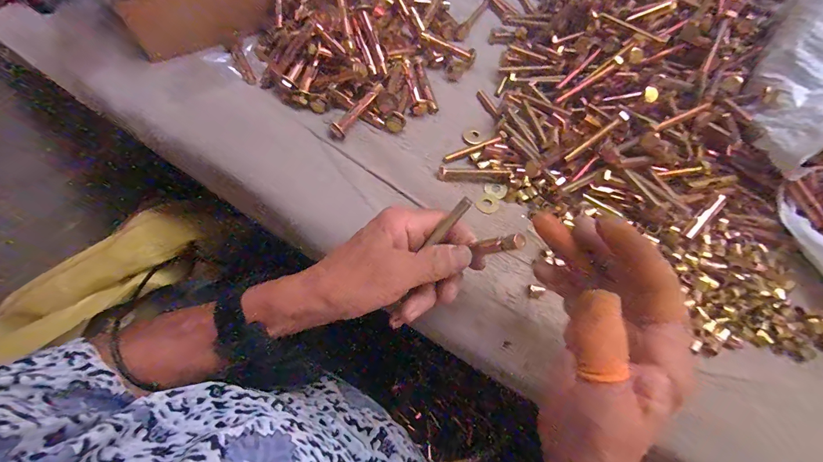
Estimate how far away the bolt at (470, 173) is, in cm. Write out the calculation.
Opposite edges: (436, 173), (510, 177)
Actual size ≈ 6.6 cm
Size in the image = sqrt((510 - 436)^2 + (177 - 173)^2) = 74 px
Focal length ≈ 350 px
Depth = focal length * actual size / size in the image = 350 * 6.6 / 74 = 31.2 cm
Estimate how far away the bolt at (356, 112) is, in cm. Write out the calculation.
Opposite edges: (377, 83), (333, 139)
Actual size ≈ 6.6 cm
Size in the image = sqrt((377 - 333)^2 + (139 - 83)^2) = 71 px
Depth = focal length * actual size / size in the image = 350 * 6.6 / 71 = 32.5 cm
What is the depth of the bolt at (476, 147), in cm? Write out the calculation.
Opposite edges: (442, 161), (502, 137)
Actual size ≈ 6.1 cm
Size in the image = sqrt((502 - 442)^2 + (161 - 137)^2) = 65 px
Depth = focal length * actual size / size in the image = 350 * 6.1 / 65 = 32.8 cm
